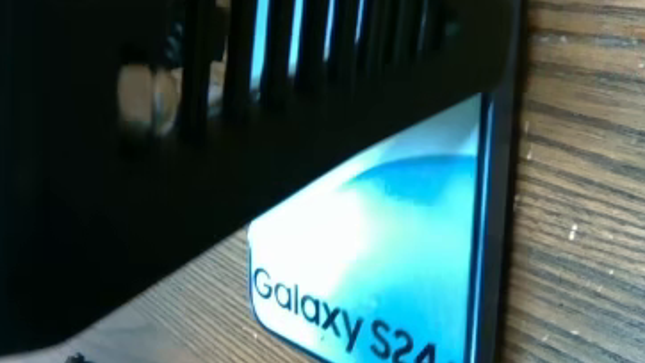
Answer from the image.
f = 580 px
I'm trying to figure out if point <248, 107> or point <562, 177> is closer to the camera. Which?
Options: point <562, 177> | point <248, 107>
Answer:
point <248, 107>
quick q: point <553, 50> under 20 cm from the cam?
Options: No | Yes
Answer:
Yes
Not the pixel distance, the real one: how far is point <440, 20> from point <553, 50>?
Options: 3.2 cm | 4.6 cm
Answer:
3.2 cm
What depth does the camera see point <467, 280> at?
Options: 11.3 cm | 6.0 cm
Answer:
11.3 cm
Give me the direct distance from point <248, 107> to point <562, 177>.
Options: 6.6 cm | 10.1 cm | 15.3 cm
Answer:
6.6 cm
